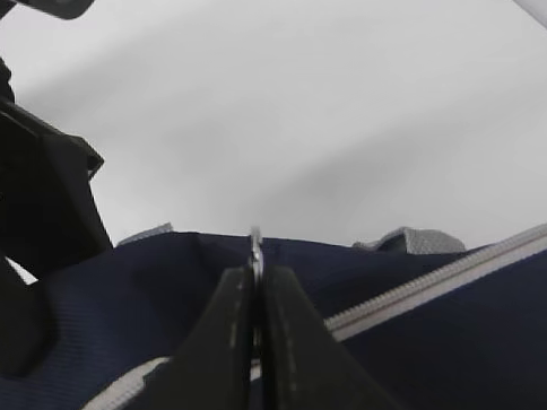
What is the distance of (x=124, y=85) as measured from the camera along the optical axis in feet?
1.83

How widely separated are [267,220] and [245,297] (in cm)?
32.8

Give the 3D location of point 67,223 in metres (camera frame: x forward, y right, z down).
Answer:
(0.215, -0.080, 0.007)

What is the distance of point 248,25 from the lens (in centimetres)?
56.2

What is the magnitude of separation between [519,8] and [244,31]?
253 millimetres

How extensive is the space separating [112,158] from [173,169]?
0.219 ft

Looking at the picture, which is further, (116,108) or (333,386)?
(116,108)

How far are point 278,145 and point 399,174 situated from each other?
0.10 metres

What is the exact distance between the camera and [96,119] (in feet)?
1.78

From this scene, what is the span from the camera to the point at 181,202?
460 millimetres

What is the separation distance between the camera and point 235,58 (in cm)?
54.0

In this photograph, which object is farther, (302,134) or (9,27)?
(9,27)

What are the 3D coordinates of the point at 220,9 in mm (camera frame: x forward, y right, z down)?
(586, -56, -209)

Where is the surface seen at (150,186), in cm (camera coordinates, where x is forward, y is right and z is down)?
(47.8, -10.6, -1.6)

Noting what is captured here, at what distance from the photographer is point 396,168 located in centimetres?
42.6

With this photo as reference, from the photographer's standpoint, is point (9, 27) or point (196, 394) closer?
point (196, 394)

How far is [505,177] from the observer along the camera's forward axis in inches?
15.74

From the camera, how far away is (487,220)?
1.263 feet

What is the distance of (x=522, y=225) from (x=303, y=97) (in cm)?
21.0

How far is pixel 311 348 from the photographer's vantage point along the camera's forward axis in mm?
86

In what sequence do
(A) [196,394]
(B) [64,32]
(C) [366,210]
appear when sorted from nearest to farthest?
(A) [196,394]
(C) [366,210]
(B) [64,32]

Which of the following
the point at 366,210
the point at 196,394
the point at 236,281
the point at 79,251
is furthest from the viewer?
the point at 366,210

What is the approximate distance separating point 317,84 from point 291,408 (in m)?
0.45
